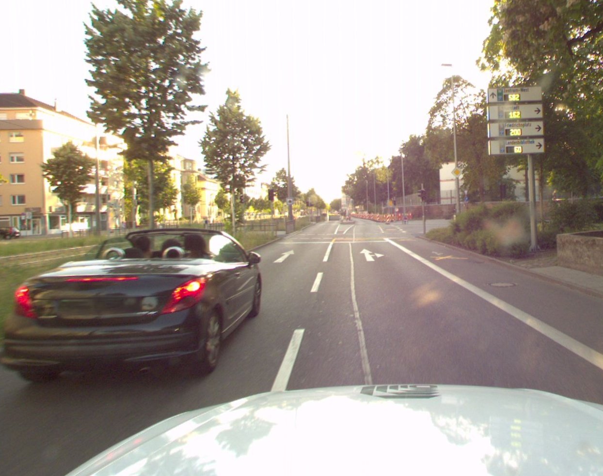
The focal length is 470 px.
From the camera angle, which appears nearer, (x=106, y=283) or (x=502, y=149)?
(x=106, y=283)

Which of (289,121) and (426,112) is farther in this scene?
(289,121)

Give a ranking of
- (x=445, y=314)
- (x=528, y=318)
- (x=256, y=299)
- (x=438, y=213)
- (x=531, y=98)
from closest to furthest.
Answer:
(x=528, y=318) → (x=445, y=314) → (x=256, y=299) → (x=531, y=98) → (x=438, y=213)

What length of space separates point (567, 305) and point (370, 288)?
3.85m

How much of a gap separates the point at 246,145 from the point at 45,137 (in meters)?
56.6

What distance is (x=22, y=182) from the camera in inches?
2745

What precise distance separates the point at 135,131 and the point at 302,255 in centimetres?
709

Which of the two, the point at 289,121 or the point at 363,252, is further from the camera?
the point at 289,121

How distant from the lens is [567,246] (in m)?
10.3

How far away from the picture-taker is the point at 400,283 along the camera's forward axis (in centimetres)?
1003

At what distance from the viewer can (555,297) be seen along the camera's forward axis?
24.9ft

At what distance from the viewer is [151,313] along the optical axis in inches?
169

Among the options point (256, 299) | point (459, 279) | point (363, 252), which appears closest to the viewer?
point (256, 299)

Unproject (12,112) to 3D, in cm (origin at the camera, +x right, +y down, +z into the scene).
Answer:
(-3732, -1680, 7066)

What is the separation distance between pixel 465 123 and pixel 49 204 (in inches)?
2428

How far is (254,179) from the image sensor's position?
22933mm

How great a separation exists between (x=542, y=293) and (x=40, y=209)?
72298 millimetres

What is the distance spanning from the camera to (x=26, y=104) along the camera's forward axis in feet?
234

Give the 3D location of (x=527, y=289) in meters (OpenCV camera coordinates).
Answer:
(4.39, 1.01, 8.52)

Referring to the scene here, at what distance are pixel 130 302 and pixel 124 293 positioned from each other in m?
0.08

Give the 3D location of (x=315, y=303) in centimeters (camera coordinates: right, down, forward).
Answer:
(30, 109, 815)

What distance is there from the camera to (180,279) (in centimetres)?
439

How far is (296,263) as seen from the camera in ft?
48.3
